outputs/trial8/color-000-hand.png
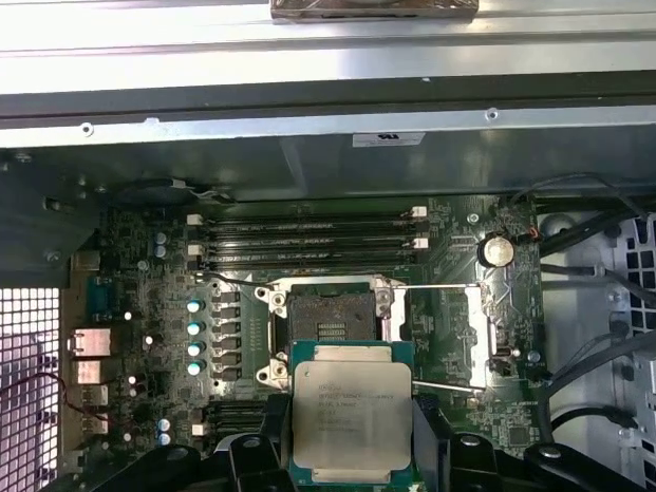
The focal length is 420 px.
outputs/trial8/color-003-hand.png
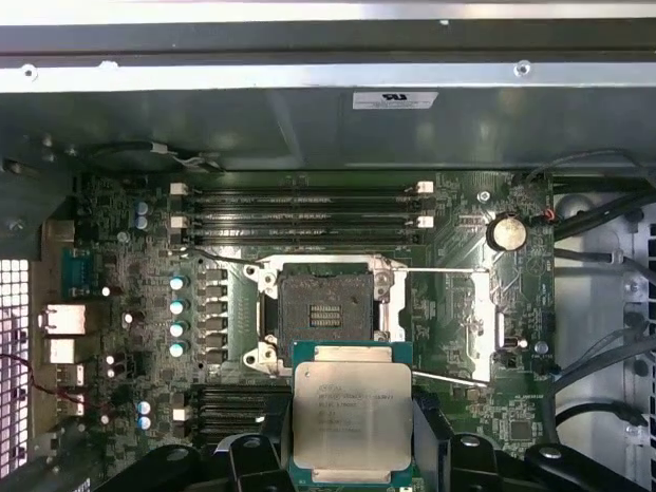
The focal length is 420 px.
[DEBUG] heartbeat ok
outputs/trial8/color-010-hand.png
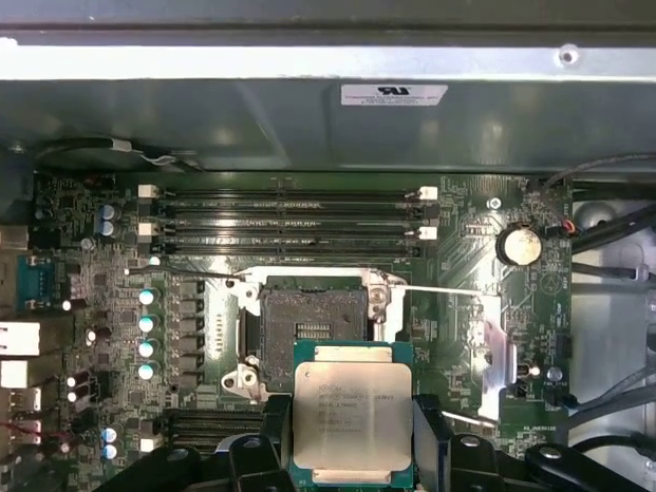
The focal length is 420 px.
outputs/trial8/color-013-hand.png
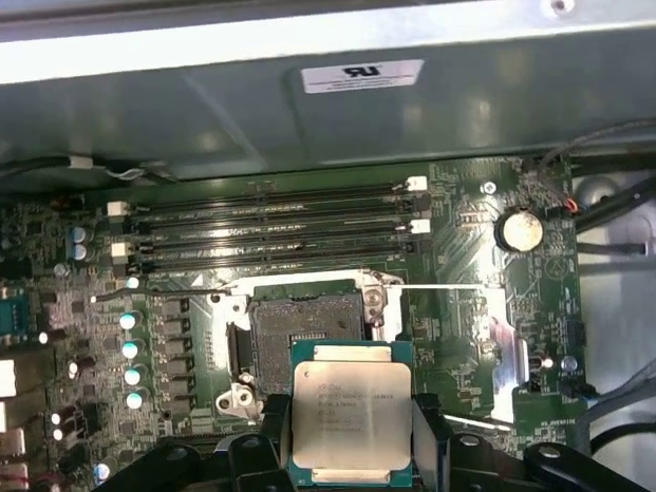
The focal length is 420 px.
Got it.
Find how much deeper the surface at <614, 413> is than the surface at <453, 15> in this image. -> It's 160 millimetres deeper.
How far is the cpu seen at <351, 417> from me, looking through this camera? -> It's about 151 millimetres away.
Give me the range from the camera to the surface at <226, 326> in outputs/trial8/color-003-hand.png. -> 262 millimetres, roughly.
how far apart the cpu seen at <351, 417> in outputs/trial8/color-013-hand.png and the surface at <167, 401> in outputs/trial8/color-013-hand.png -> My estimate is 118 millimetres.
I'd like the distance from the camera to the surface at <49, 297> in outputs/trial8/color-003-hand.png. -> About 243 millimetres.
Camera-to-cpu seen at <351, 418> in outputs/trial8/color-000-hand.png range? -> It's roughly 152 millimetres from the lens.
